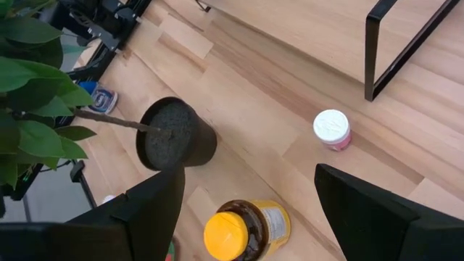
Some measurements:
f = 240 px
If a card slides sideways across the lens and the yellow cap located at column 242, row 228 is still visible after the small white-capped bottle located at column 332, row 130 is hidden, which side did the card come from, left or right?
Answer: right
Someone behind the camera is looking at the small white-capped bottle located at column 332, row 130. Which way should they turn their head to see the yellow cap located at column 242, row 228, right or left?
Answer: left
If detections are sorted by top-left-origin y in ascending order, which comes first, the small white-capped bottle located at column 332, row 130 or the yellow cap located at column 242, row 228?
Answer: the small white-capped bottle
